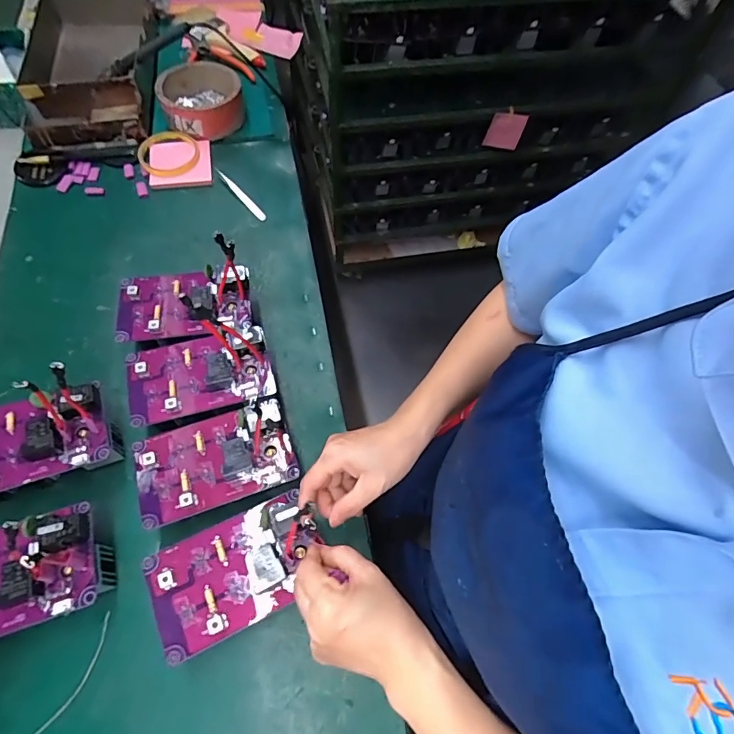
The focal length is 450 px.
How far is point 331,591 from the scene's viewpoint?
0.980 ft

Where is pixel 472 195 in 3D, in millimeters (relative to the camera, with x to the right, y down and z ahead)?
(306, -496, 1315)

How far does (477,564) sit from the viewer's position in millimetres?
256

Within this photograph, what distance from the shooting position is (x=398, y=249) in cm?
141.2

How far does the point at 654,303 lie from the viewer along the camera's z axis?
7.85 inches

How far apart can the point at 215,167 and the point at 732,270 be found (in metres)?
0.65

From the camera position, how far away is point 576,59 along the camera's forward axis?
3.389 ft

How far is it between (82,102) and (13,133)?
0.397 feet

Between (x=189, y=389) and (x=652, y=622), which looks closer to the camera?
(x=652, y=622)

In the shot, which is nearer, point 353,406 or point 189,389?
point 189,389

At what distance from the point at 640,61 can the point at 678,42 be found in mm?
86

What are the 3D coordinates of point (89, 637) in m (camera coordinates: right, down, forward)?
(-0.244, 0.238, 0.399)

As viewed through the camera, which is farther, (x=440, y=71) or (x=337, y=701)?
(x=440, y=71)

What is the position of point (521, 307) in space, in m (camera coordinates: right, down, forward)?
(0.120, -0.046, 0.355)

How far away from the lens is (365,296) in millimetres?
1419

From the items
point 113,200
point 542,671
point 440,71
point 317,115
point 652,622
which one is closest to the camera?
point 652,622

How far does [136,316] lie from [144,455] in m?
0.16

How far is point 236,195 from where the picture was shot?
64.0 cm

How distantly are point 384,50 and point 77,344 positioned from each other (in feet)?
2.61

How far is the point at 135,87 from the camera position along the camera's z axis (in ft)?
2.14

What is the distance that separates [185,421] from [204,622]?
0.578 ft

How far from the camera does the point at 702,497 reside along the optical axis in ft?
0.53

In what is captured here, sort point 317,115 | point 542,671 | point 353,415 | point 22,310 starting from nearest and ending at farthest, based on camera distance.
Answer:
point 542,671
point 22,310
point 317,115
point 353,415
